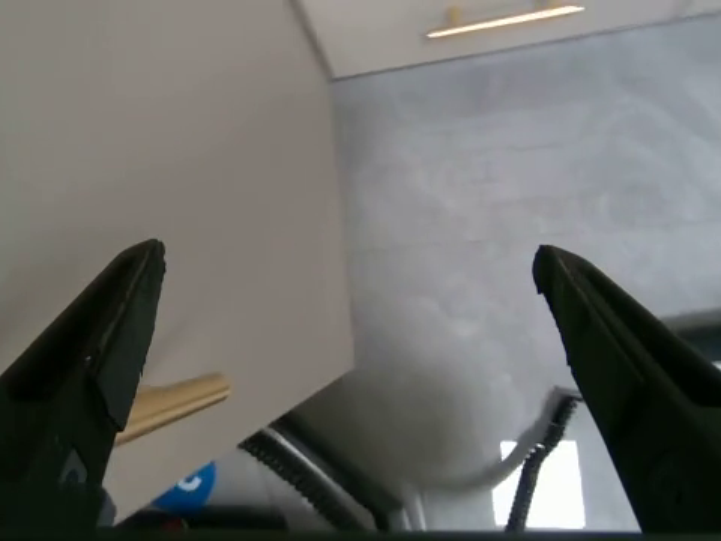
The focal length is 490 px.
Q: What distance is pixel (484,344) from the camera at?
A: Roughly 71.2cm.
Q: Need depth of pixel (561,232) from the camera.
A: Roughly 70.4cm.
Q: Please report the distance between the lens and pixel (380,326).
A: Roughly 73.5cm.
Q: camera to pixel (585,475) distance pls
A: Roughly 66.9cm.
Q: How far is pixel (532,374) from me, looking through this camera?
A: Roughly 69.8cm.
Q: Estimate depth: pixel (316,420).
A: Roughly 75.1cm.
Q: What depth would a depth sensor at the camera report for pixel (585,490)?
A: Roughly 66.8cm.
